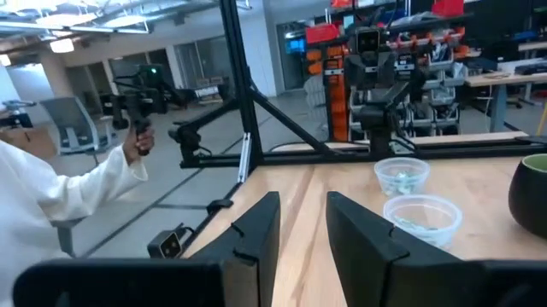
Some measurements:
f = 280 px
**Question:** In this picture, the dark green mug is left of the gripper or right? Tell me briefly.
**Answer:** The answer is right.

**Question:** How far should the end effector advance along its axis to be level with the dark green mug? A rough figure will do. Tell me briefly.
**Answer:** About 25 centimeters, forward only.

